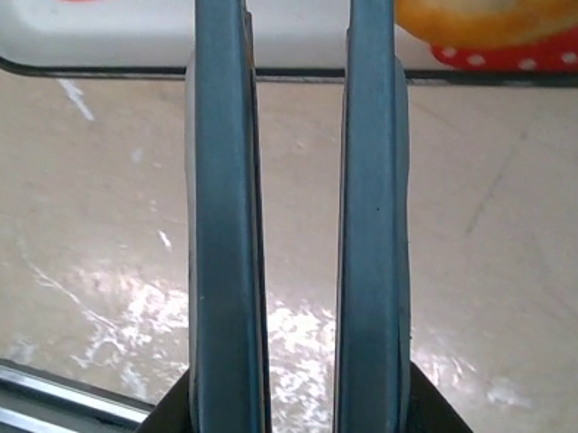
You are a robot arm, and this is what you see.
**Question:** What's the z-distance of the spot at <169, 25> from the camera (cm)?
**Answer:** 26.7

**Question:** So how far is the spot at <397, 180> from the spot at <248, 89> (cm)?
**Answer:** 2.6

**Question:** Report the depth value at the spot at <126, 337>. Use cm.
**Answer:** 30.1

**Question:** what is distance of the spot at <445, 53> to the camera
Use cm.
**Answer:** 24.1

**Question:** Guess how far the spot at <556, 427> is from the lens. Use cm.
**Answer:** 26.8

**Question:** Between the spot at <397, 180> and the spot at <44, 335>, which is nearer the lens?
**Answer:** spot at <397, 180>

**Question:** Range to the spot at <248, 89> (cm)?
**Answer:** 8.6

